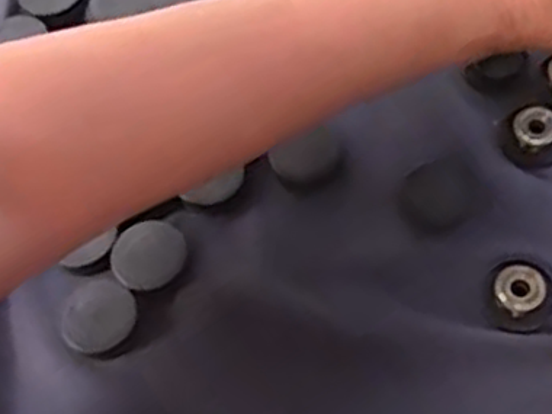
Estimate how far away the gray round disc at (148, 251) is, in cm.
41.5
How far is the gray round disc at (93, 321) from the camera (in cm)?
40.1
